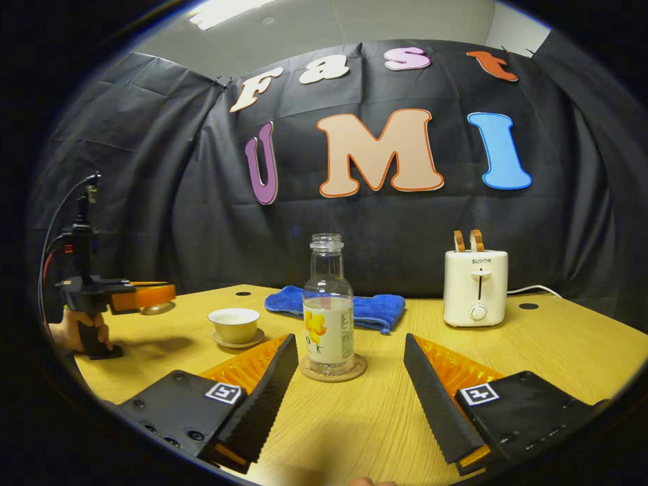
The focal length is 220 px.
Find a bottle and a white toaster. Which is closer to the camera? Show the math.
Bottle: at (326, 287), depth ≈ 25.0 cm
White toaster: at (474, 293), depth ≈ 36.5 cm
Compare the depths: 25.0 < 36.5
Answer: bottle
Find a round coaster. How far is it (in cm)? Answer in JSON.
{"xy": [360, 363], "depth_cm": 28.3}
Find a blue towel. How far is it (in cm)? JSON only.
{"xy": [379, 310], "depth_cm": 45.0}
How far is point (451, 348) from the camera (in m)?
0.309
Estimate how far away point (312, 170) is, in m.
0.689
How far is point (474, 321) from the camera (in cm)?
36.4
